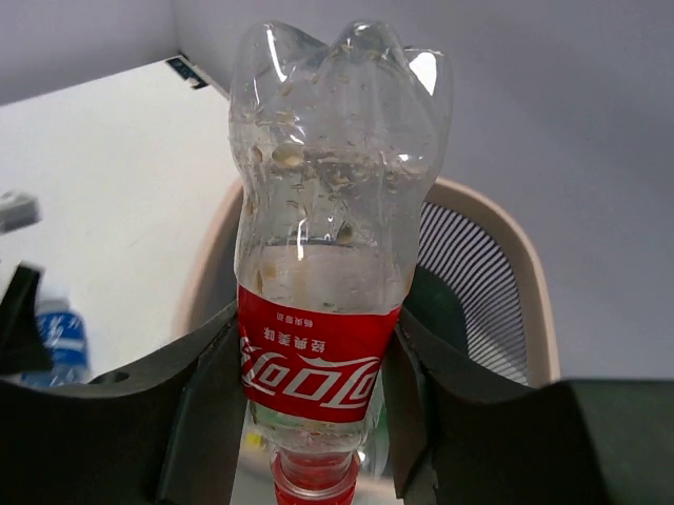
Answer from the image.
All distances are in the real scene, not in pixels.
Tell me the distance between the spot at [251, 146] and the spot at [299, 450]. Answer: The distance from the spot at [251, 146] to the spot at [299, 450] is 92 millimeters.
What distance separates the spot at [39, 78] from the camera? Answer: The distance between the lens and the spot at [39, 78] is 760 millimeters.
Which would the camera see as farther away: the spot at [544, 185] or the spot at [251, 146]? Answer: When the spot at [544, 185] and the spot at [251, 146] are compared by camera distance, the farther is the spot at [544, 185].
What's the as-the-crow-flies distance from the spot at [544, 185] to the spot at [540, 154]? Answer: A straight line from the spot at [544, 185] to the spot at [540, 154] would be 38 millimeters long.
